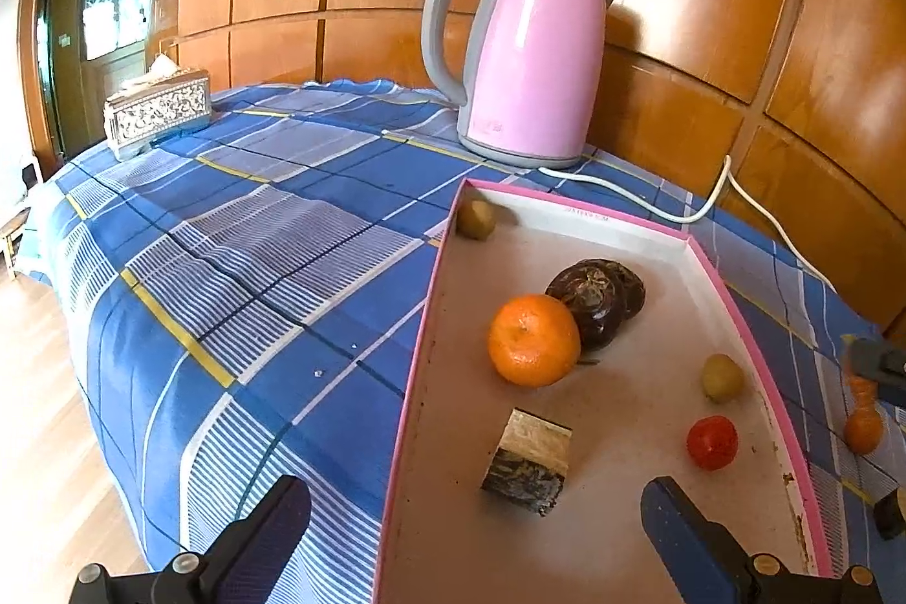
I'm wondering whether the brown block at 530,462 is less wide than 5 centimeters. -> yep
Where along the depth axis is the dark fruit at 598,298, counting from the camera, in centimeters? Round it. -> 19
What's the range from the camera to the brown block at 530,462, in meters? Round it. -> 0.12
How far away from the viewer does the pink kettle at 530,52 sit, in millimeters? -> 290
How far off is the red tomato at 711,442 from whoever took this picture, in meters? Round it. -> 0.15
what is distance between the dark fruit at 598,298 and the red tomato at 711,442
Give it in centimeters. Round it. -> 9
